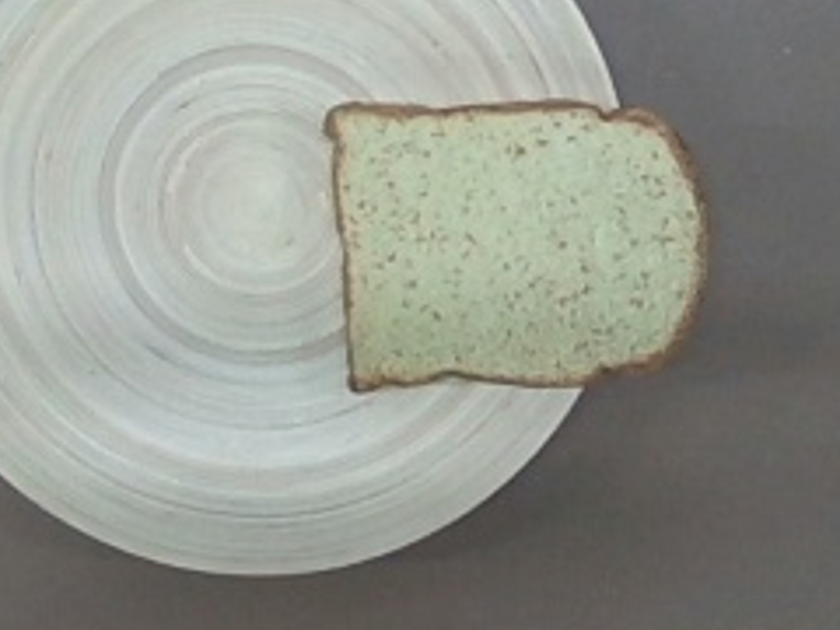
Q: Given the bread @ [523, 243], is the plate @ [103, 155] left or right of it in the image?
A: left
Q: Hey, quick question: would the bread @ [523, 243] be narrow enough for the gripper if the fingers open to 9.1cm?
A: no
